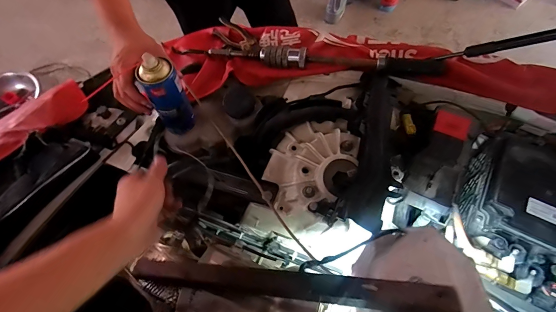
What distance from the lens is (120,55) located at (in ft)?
1.864

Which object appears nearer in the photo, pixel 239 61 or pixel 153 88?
pixel 153 88

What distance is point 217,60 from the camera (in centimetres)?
74.4

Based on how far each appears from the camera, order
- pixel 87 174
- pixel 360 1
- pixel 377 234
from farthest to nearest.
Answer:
pixel 360 1
pixel 87 174
pixel 377 234

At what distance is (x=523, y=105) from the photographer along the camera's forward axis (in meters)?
0.617

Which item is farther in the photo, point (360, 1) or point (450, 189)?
point (360, 1)

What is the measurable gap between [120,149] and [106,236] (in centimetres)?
38.8

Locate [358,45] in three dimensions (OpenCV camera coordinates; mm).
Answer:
(178, -243, 692)

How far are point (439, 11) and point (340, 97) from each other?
6.667 feet

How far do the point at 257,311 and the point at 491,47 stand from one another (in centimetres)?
59.1

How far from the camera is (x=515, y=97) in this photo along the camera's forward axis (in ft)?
2.026

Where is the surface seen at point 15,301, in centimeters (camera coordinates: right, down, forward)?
(-21.8, 12.1, 26.1)

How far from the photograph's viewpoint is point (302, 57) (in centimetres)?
67.5

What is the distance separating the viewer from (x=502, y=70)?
24.34 inches

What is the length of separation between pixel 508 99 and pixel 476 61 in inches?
3.84

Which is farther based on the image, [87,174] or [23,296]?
[87,174]

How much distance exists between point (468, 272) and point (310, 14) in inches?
94.43

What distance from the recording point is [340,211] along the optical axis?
1.553 feet

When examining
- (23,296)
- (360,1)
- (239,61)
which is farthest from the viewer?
(360,1)

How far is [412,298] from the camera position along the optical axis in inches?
14.21

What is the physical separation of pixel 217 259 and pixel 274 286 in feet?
0.398

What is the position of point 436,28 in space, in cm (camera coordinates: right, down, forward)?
(110.4, -88.9, 217.8)

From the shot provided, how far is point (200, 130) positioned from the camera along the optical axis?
0.675 m
